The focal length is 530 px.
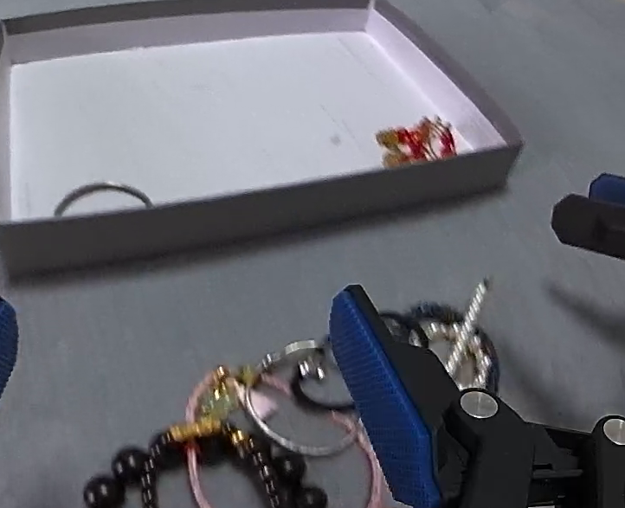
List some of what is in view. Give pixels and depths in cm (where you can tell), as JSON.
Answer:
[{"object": "shallow grey box", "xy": [36, 238], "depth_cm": 19.4}, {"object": "dark ring-shaped bangle", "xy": [101, 194]}, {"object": "red-gold ornament", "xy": [417, 142], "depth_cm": 31.7}, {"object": "silver bangle", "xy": [286, 434]}]

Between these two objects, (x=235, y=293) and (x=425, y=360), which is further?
(x=235, y=293)

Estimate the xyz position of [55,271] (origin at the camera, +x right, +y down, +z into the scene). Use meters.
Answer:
(-0.113, 0.010, 0.218)

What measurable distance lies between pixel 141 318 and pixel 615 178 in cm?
22.5

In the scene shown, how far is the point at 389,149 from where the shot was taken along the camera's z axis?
32.2cm

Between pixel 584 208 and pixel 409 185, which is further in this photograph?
pixel 409 185

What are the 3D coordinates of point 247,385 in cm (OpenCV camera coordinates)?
(-2.3, 5.1, 20.3)

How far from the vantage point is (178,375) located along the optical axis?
20.4cm

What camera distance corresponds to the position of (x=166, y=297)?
0.738ft

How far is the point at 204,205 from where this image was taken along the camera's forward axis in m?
0.218

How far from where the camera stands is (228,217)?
0.232 meters

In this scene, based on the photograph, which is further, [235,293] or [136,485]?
[235,293]

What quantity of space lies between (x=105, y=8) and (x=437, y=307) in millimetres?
278

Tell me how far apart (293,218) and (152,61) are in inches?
6.72

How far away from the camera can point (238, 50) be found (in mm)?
361

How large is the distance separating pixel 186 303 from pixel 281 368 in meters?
0.050

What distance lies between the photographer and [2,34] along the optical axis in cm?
27.7

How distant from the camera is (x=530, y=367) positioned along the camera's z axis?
0.794 ft
